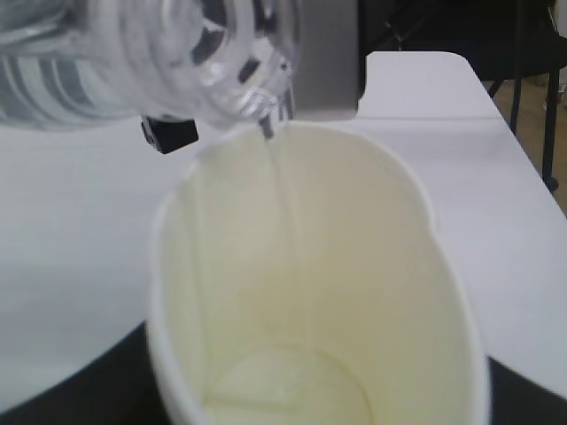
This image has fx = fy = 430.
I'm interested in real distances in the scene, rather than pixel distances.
What distance is there between the spot at pixel x=474, y=139 and the spot at pixel x=136, y=220? Reply in plain English. 0.290 meters or so.
Which object lies further away from the lens, the spot at pixel x=424, y=132 or the spot at pixel x=485, y=201? Reply in plain English. The spot at pixel x=424, y=132, it's more distant.
How far away from the viewer does the spot at pixel x=474, y=139 sit? Reply in plain English. I'd estimate 0.385 meters.
